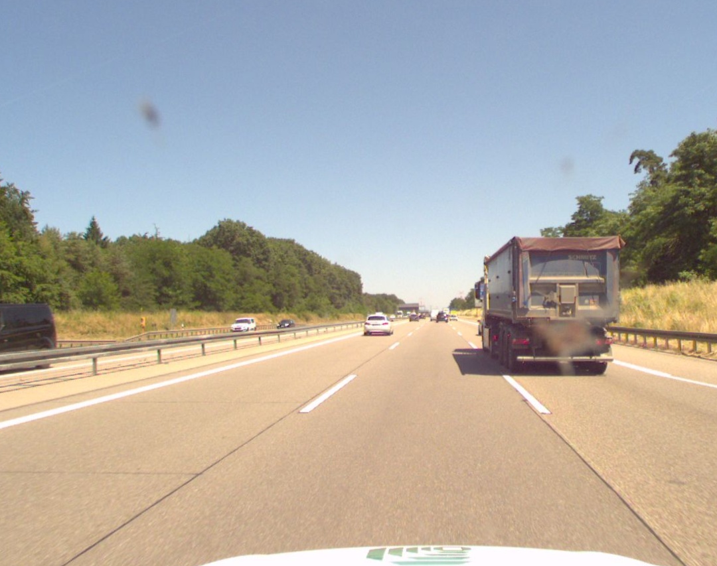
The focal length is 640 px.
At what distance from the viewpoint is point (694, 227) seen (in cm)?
5154

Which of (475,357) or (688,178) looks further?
(688,178)

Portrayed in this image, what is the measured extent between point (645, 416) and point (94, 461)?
7.14 metres

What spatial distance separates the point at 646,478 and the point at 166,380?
39.0 ft

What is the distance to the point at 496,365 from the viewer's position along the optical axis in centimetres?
1786

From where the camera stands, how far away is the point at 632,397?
10964 mm

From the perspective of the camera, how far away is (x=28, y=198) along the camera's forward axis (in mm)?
81593

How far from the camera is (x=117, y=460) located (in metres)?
6.86

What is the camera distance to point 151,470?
6.33 meters

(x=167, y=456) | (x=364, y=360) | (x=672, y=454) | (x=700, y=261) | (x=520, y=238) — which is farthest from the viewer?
(x=700, y=261)

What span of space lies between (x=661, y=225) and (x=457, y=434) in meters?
60.2

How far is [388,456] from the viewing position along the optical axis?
6.75m

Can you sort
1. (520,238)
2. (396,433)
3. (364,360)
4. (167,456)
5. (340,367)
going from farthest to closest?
(364,360) > (340,367) > (520,238) > (396,433) > (167,456)

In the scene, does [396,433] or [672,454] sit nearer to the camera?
[672,454]

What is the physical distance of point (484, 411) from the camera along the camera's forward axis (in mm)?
9696

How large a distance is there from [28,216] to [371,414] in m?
79.0

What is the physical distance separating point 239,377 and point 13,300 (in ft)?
186

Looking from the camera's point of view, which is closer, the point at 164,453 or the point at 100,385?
the point at 164,453

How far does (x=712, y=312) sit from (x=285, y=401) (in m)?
22.7

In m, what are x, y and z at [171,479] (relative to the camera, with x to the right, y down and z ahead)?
(-1.71, 1.81, 6.10)

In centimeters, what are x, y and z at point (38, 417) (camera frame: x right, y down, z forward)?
(-472, 200, 1000)

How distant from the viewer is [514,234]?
14.2 m

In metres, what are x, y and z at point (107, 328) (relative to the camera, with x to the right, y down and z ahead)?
(-22.44, 4.19, 60.66)
